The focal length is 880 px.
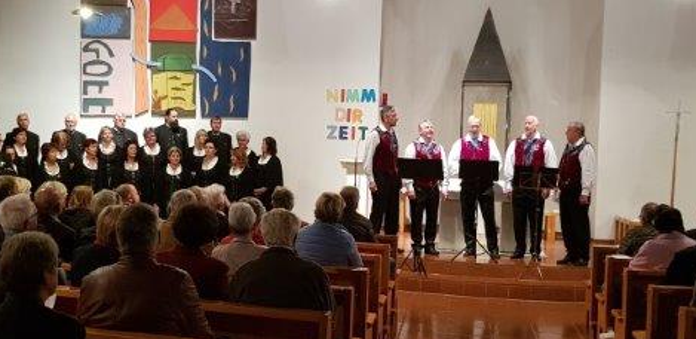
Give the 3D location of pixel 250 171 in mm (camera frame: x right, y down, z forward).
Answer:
(-1044, 25, 9329)

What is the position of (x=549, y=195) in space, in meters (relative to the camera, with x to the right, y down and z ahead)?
(2.02, 0.26, 8.87)

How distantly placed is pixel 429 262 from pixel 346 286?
4260 millimetres

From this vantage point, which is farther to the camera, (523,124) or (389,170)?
(523,124)

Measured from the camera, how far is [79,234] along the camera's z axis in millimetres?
4742

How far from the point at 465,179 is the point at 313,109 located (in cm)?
265

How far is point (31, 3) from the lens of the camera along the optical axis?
10.2 m

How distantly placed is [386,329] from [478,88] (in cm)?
514

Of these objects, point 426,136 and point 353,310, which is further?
point 426,136

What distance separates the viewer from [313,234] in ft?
14.9

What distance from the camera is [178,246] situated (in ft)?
11.3

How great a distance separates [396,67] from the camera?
34.8ft

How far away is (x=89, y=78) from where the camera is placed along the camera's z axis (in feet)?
33.2

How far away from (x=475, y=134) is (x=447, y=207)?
1.40 m

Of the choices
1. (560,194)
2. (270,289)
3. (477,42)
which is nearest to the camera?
(270,289)

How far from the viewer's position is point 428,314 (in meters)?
6.77

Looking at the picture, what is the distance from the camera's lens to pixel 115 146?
9404 mm

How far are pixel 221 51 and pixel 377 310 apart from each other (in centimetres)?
572

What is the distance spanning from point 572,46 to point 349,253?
6651mm

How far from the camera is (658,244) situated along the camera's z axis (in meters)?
4.86

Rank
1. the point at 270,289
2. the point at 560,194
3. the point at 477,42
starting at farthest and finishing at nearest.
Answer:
1. the point at 477,42
2. the point at 560,194
3. the point at 270,289

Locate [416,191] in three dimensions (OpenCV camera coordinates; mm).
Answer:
(669, 213, 8637)
